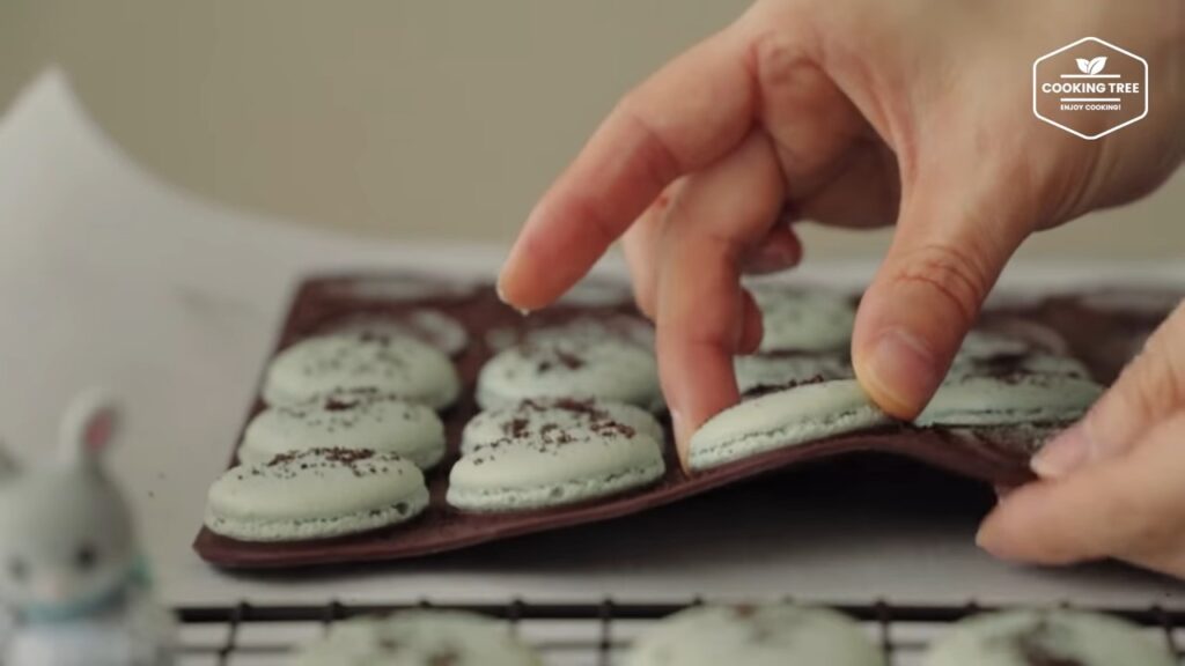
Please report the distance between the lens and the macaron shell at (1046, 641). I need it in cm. around 43.6cm
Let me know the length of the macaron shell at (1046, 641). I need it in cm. around 4.1cm
